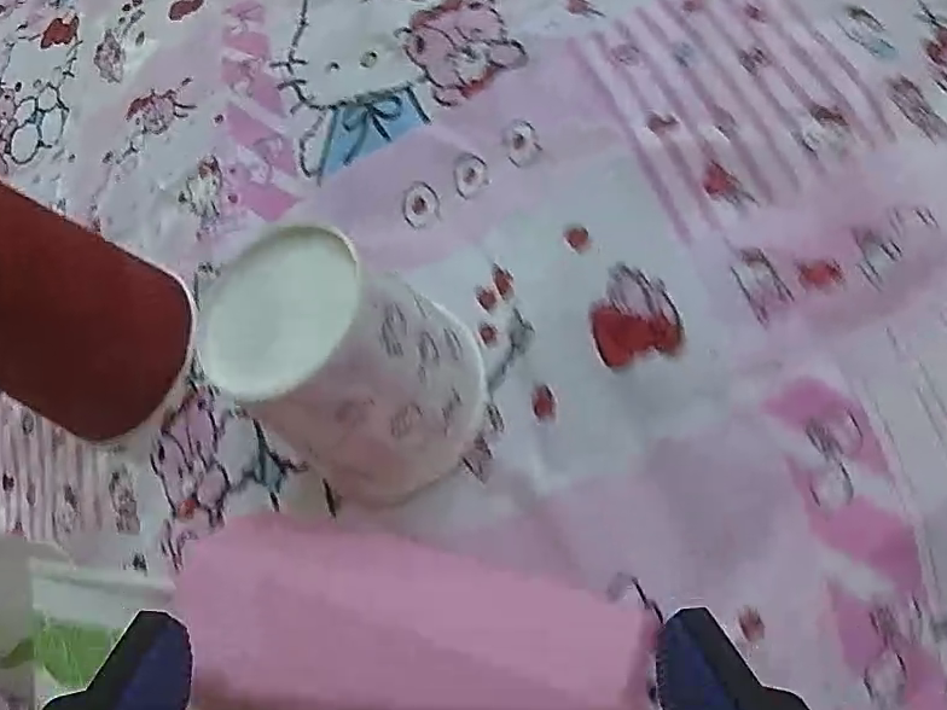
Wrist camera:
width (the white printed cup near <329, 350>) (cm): 5.3
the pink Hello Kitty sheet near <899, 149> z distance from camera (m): 0.177
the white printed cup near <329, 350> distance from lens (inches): 7.0
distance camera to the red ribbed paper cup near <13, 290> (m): 0.220
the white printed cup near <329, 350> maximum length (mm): 90
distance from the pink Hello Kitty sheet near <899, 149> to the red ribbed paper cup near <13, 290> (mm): 284
